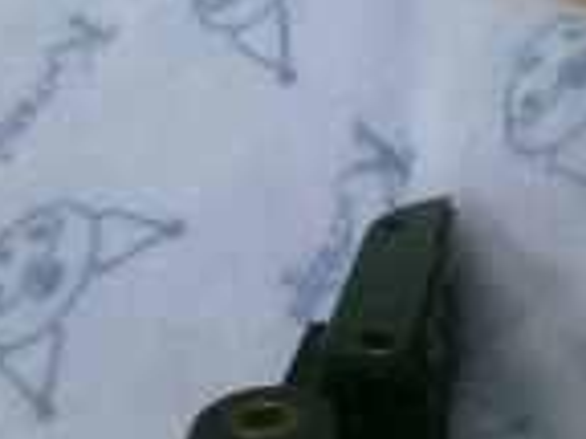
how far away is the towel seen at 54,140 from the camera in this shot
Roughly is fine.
5 in
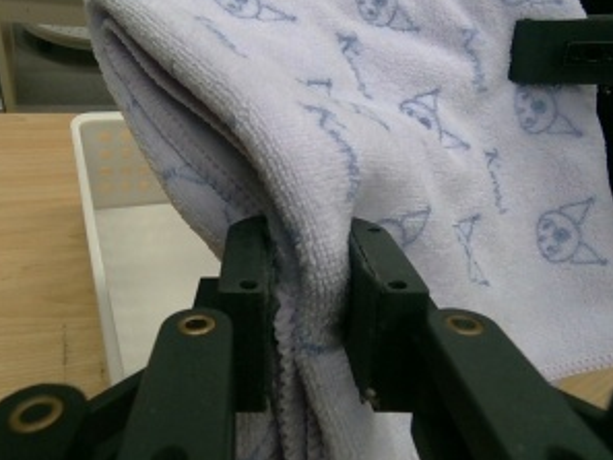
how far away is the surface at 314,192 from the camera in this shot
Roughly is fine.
4 in
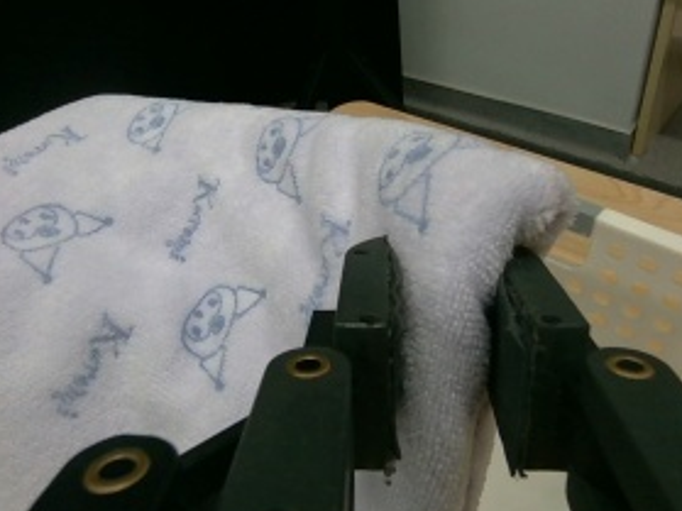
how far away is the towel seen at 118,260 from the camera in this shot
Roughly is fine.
6 in
